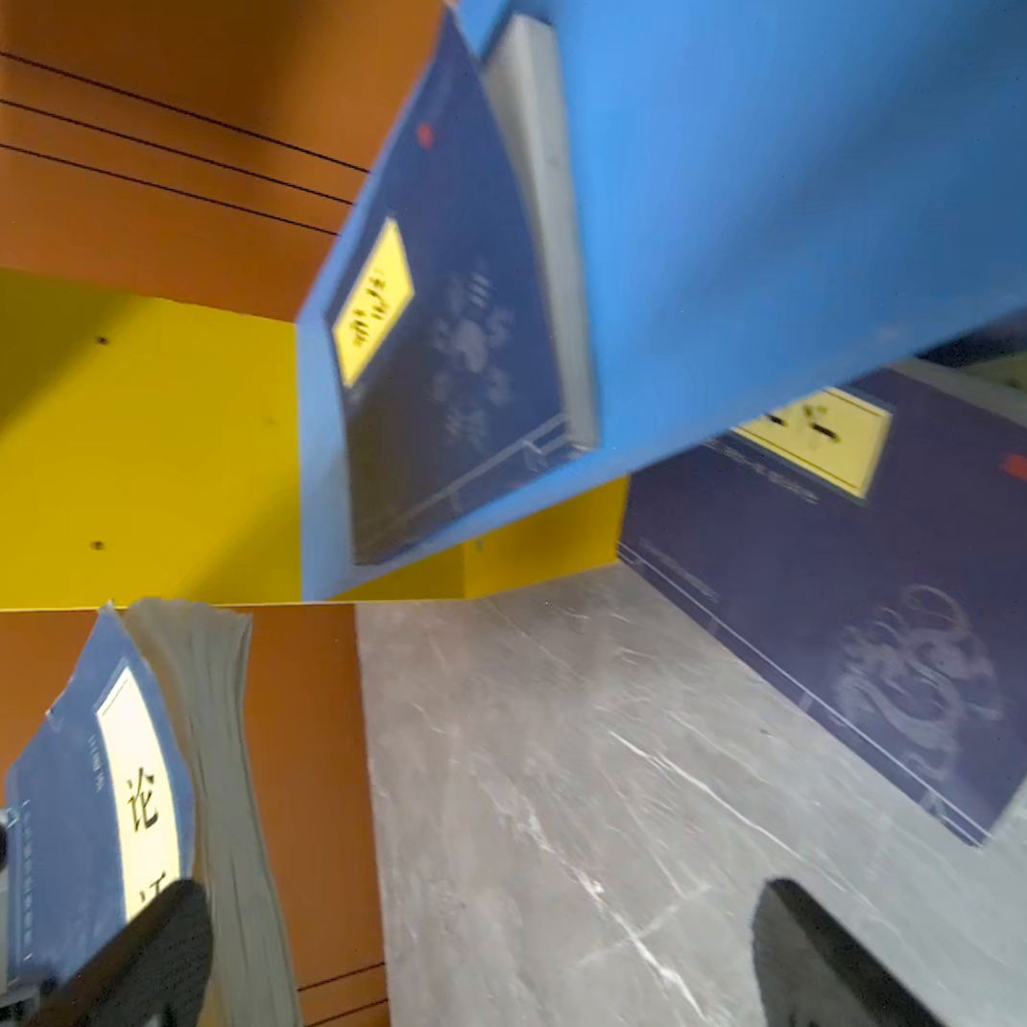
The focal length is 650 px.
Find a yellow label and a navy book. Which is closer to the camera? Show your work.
Yellow label: pixel (380, 295), depth ≈ 27.9 cm
Navy book: pixel (931, 555), depth ≈ 20.7 cm
Compare the depths: 20.7 < 27.9
Answer: navy book
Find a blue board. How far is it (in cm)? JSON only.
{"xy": [860, 167], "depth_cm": 11.8}
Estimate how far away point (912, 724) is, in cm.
22.4
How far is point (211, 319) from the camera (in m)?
0.466
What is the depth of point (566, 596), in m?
0.425
